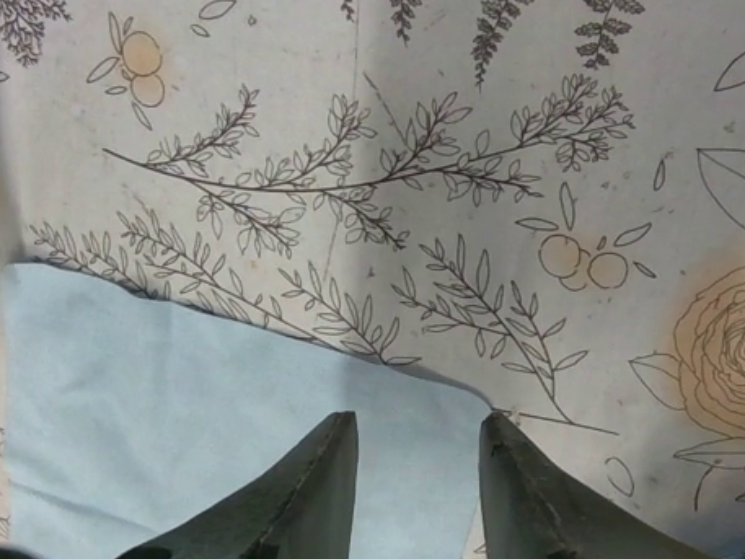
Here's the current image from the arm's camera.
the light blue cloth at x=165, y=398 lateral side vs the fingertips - left
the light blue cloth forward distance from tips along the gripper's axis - 29 millimetres
